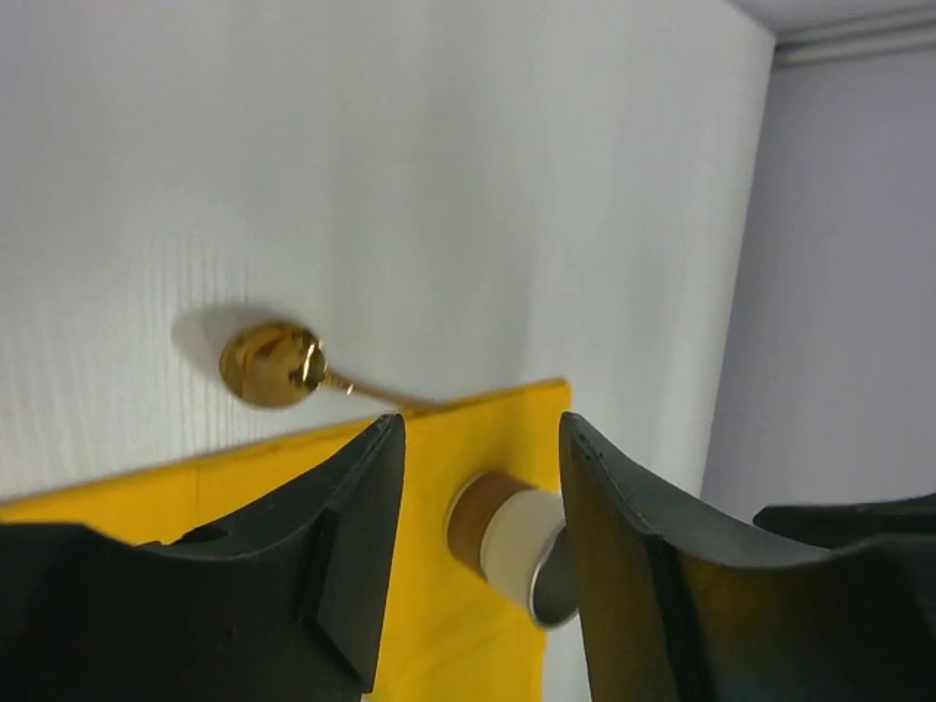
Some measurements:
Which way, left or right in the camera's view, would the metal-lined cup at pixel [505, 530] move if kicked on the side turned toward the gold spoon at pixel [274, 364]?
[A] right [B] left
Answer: A
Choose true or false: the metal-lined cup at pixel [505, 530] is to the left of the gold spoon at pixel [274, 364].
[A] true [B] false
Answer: B
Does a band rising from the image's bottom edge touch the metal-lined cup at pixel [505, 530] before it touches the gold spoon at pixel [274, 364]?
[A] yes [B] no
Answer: A
